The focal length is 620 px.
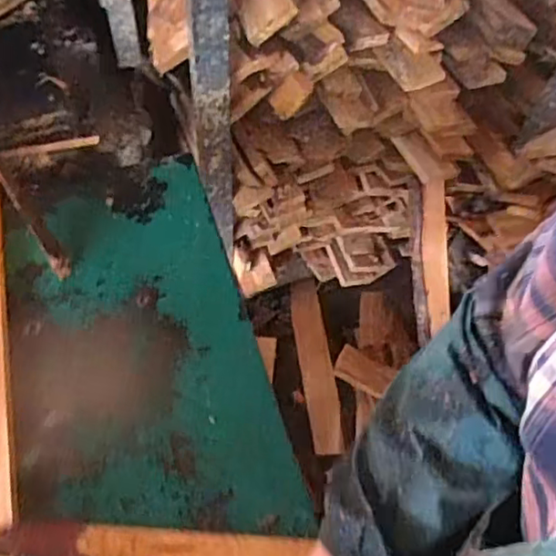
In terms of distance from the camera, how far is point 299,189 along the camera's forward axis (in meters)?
1.221

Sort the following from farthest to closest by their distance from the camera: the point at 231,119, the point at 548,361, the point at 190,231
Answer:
the point at 231,119 > the point at 190,231 > the point at 548,361

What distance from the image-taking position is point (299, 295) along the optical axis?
156.5 cm

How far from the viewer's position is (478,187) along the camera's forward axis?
1343 millimetres

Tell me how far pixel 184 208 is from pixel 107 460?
0.327 m

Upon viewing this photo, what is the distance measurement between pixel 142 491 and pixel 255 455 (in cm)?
11.7

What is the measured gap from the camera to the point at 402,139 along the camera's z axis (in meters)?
1.199

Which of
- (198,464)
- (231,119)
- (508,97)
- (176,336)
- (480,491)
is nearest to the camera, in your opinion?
(480,491)

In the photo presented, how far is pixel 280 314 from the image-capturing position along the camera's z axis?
5.312 ft

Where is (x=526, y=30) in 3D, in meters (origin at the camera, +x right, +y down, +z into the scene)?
(0.445, -0.448, 1.186)

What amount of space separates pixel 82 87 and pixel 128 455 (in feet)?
2.096

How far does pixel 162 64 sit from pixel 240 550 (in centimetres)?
68.2

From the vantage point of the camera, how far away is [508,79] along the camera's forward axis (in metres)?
1.202

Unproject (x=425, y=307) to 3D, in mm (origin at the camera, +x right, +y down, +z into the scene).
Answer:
(310, 65, 1370)

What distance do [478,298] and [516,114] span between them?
995 mm

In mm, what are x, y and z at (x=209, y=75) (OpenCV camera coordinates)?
(-101, -291, 894)

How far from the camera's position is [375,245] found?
4.601 feet

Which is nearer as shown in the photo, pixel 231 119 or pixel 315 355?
pixel 231 119

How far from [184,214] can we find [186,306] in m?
0.131

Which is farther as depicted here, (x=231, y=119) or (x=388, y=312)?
(x=388, y=312)

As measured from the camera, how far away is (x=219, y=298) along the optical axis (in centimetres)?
72.4

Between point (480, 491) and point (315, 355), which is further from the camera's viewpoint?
point (315, 355)

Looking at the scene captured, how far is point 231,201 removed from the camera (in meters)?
1.156
